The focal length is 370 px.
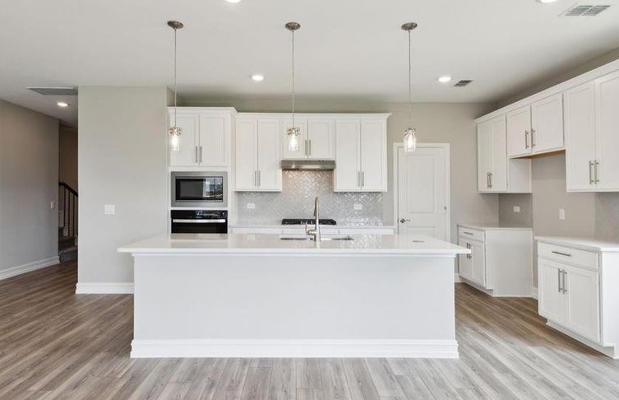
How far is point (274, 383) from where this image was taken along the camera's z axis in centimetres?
257

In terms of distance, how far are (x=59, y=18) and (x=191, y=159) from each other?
2.19 m

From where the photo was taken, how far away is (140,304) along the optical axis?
9.85 feet

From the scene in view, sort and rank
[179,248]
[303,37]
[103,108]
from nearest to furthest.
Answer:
[179,248] < [303,37] < [103,108]

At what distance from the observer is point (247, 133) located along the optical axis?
5.31m

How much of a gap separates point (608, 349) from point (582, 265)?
0.68m

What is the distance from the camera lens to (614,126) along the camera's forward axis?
3360 millimetres

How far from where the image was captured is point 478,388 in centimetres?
254

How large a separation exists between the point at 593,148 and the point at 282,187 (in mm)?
3662

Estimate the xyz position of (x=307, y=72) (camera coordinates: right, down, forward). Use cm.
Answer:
(-4, -151, 450)

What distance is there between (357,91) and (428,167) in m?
1.63

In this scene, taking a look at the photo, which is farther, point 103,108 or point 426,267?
point 103,108

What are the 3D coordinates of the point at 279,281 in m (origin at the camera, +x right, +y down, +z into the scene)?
(-0.25, 0.67, 3.05)

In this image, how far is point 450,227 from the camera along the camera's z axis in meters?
5.77

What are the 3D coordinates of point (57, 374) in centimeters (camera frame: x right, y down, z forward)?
(-184, 127, 264)

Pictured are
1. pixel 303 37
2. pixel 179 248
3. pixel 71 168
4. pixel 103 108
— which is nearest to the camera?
pixel 179 248

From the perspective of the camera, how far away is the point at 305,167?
5.27 meters

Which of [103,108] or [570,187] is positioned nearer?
[570,187]

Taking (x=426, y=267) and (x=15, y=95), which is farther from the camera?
(x=15, y=95)

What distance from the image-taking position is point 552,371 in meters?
2.82

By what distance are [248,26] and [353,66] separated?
1.45 metres

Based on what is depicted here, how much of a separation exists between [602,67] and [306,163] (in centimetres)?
329

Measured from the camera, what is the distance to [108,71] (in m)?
4.32
